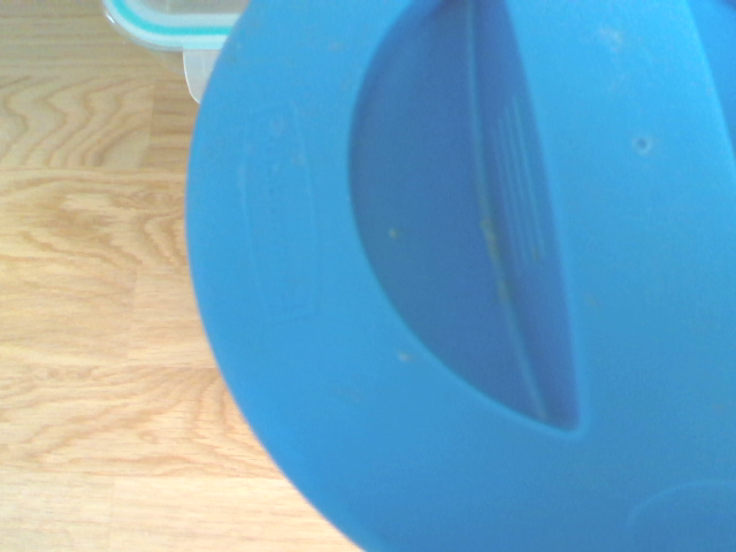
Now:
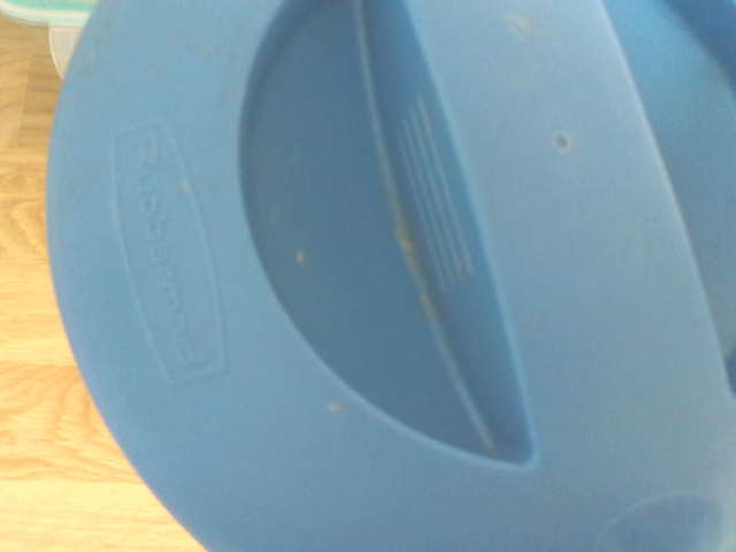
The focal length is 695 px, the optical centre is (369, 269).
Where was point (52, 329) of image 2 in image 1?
[186, 334]
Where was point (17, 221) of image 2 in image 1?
[151, 235]
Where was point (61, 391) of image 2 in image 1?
[197, 392]
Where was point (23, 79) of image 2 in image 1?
[149, 103]
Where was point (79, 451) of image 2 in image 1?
[217, 448]
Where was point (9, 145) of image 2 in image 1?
[139, 165]
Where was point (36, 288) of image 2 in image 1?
[170, 296]
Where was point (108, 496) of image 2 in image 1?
[245, 490]
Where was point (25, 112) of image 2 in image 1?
[152, 133]
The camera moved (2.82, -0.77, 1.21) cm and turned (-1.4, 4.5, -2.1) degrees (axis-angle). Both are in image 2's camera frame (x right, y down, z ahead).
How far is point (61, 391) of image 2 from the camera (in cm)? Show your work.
Match in image 1: (197, 392)
Lens distortion: small
Without the rotation = (197, 392) rotated by (1.4, -4.5, 2.1) degrees = (134, 370)
Shift in x = 134 - 61 = 73 px
Pixels from centre = 134 - 369 = -235 px
Depth = (focal length * move right - pixels from centre * move ahead) / shift = (695 * 2.82 - (-235) * 1.21) / 73 = (1959.9 - (-284.35)) / 73 = 2244.25 / 73 = 30.7 cm
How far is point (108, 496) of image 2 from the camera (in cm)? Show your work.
Match in image 1: (245, 490)
Lens distortion: small
Without the rotation = (245, 490) rotated by (1.4, -4.5, 2.1) degrees = (181, 469)
Shift in x = 181 - 108 = 73 px
Pixels from centre = 181 - 369 = -188 px
Depth = (focal length * move right - pixels from centre * move ahead) / shift = (695 * 2.82 - (-188) * 1.21) / 73 = (1959.9 - (-227.48)) / 73 = 2187.38 / 73 = 30.0 cm
